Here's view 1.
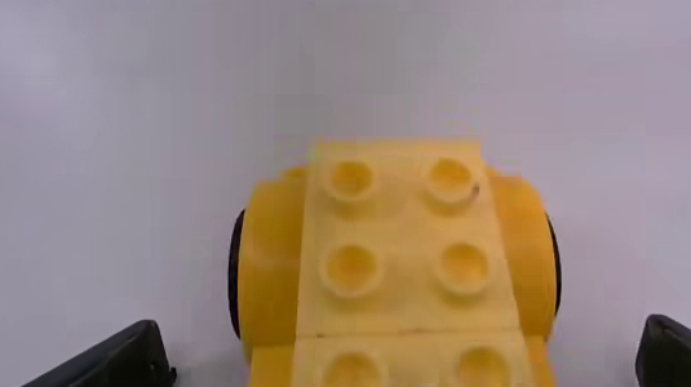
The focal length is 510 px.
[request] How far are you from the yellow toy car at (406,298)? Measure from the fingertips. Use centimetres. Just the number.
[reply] 3
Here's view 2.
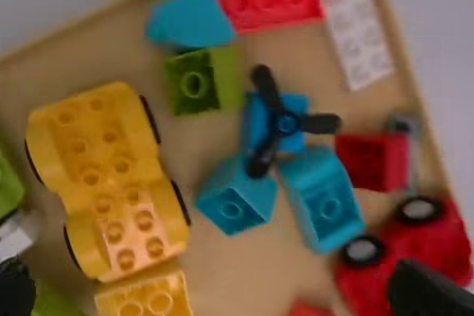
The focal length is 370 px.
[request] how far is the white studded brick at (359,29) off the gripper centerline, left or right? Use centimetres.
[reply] right: 9
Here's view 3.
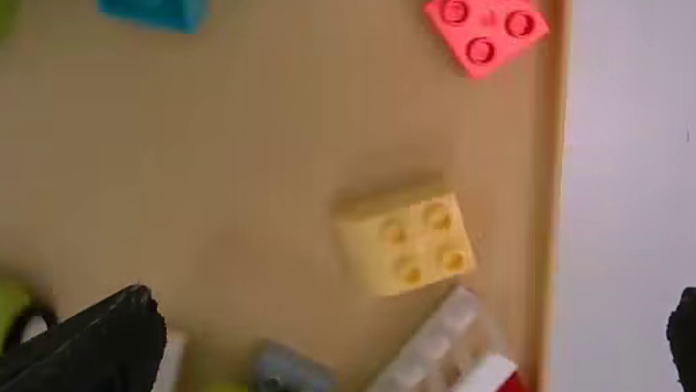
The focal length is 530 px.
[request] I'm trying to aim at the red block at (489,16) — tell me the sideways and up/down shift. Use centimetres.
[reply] right: 3, up: 3
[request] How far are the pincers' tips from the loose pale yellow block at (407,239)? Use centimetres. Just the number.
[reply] 10
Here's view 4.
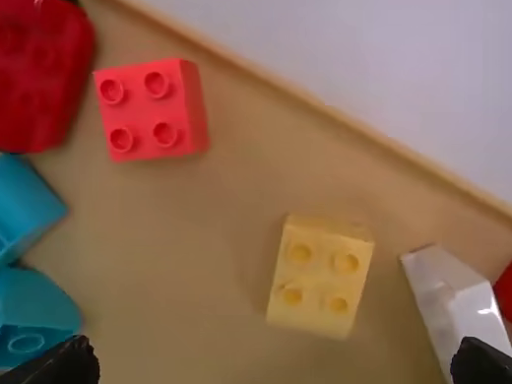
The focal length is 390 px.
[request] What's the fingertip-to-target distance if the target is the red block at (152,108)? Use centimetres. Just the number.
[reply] 9
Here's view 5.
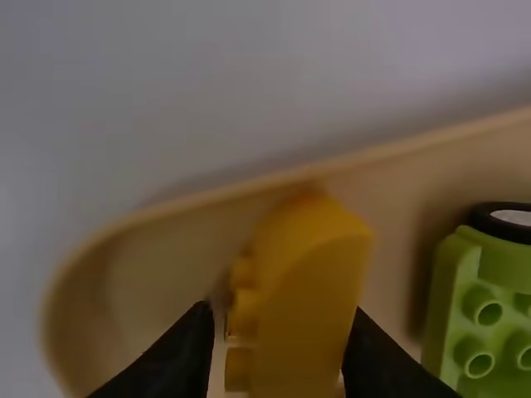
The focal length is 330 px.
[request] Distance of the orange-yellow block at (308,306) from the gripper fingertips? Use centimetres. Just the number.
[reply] 3
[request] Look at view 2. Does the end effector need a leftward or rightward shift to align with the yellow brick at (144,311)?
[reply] left
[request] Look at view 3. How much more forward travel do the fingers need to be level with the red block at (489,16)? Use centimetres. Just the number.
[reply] 11
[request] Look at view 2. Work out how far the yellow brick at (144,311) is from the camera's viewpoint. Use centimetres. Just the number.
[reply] 20
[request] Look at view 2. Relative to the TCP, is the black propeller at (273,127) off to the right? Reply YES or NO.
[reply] YES
